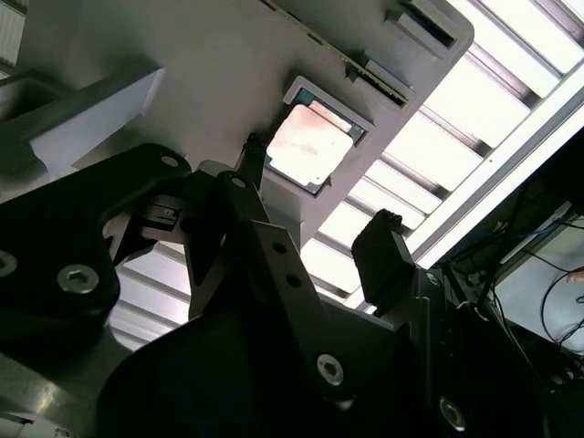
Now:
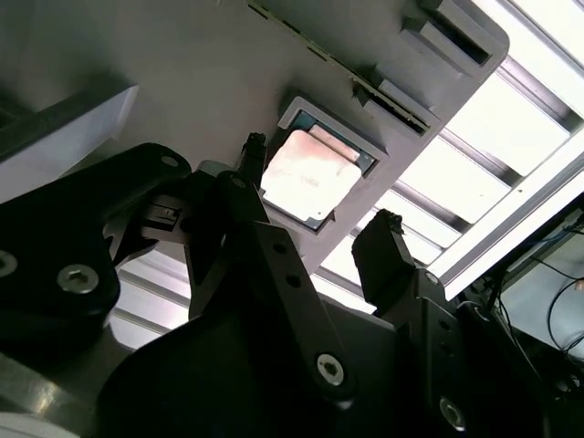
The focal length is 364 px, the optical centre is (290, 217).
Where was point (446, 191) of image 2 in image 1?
[427, 161]
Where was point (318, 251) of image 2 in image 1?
[316, 215]
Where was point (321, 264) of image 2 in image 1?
[319, 229]
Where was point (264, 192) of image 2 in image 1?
[270, 159]
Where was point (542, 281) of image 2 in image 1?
[535, 274]
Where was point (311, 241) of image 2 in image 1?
[310, 205]
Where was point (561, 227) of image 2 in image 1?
[551, 219]
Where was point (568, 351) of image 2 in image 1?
[562, 344]
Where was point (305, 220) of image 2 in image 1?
[305, 185]
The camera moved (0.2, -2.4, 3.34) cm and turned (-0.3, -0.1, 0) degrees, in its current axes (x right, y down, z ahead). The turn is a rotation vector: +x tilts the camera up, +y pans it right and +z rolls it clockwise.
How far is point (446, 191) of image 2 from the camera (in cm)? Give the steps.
Same point in image 1: (427, 161)
Lens distortion: small
With the camera's turn undone = (427, 161) rotated by (0.3, 0.1, 0) degrees = (428, 159)
Parallax in y = 159 - 191 = -32 px
Pixels from centre = 159 - 217 = -58 px
Depth = (focal length * move down - pixels from centre * move ahead) / parallax = (364 * (-2.4) - (-58) * 3.34) / (-32) = (-873.6 - (-193.72)) / (-32) = -679.88 / (-32) = 21.2 cm
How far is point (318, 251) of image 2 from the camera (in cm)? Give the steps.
Same point in image 1: (316, 215)
Lens distortion: small
With the camera's turn undone = (316, 215) rotated by (0.3, 0.1, 0) degrees = (317, 213)
Parallax in y = 213 - 251 = -38 px
Pixels from centre = 213 - 217 = -4 px
Depth = (focal length * move down - pixels from centre * move ahead) / parallax = (364 * (-2.4) - (-4) * 3.34) / (-38) = (-873.6 - (-13.36)) / (-38) = -860.24 / (-38) = 22.6 cm
